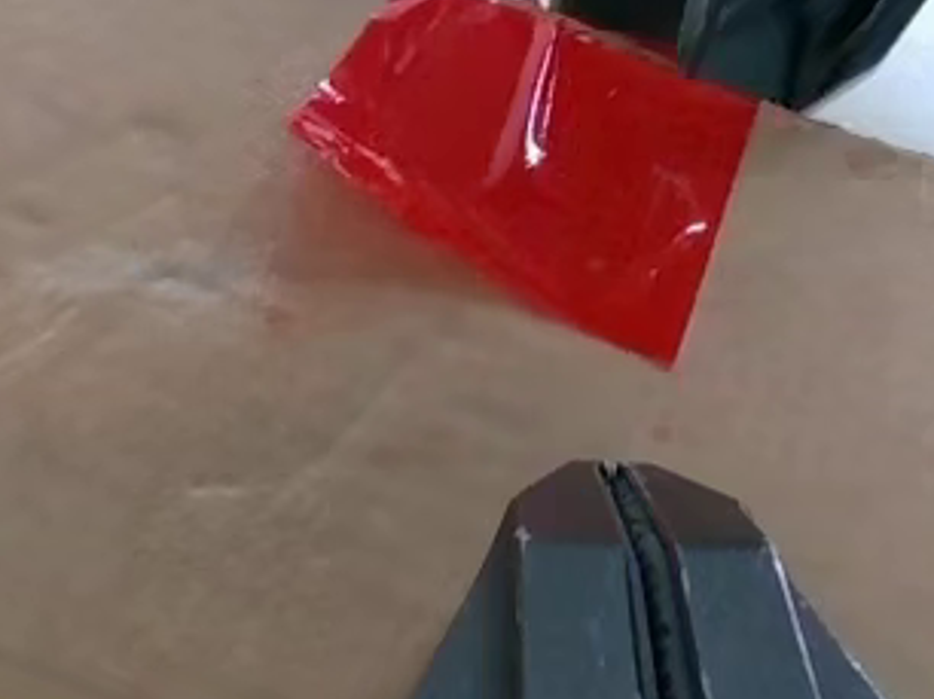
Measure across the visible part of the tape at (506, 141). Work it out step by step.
Actual size ≈ 4.6 cm
Edges: (336, 61), (714, 239)
Size in the image = √((714 − 336)² + (239 − 61)²) = 418 px
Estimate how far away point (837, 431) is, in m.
0.12
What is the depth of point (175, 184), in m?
0.11
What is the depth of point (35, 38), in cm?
13.6
